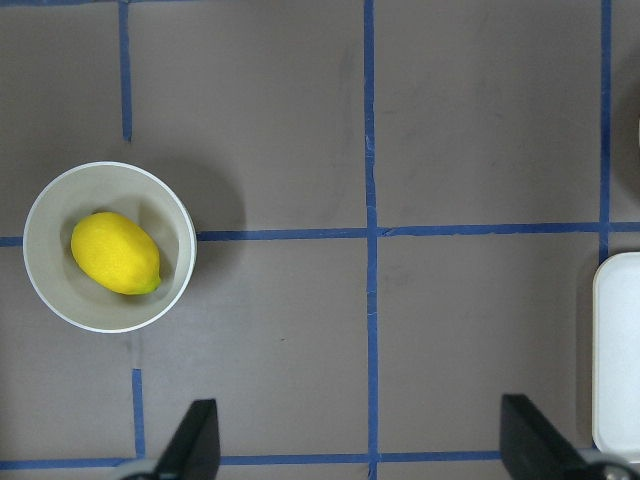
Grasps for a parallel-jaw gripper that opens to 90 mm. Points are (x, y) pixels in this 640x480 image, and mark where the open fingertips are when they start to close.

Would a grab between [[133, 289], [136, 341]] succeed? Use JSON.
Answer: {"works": true}

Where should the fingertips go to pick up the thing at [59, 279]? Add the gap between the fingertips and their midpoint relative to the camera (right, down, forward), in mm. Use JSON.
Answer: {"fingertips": [[125, 154], [126, 209]], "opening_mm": 51, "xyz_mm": [-182, -54, 431]}

